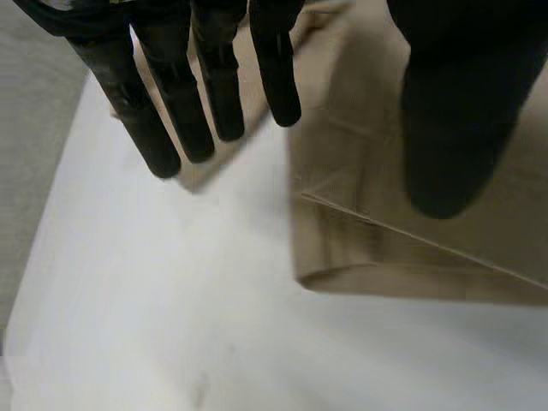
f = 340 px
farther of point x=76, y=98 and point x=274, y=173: Point x=76, y=98
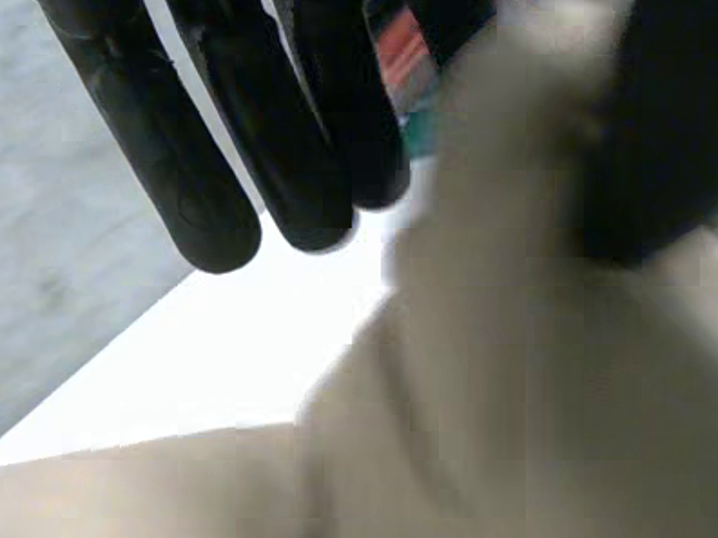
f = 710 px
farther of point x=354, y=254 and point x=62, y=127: Point x=62, y=127
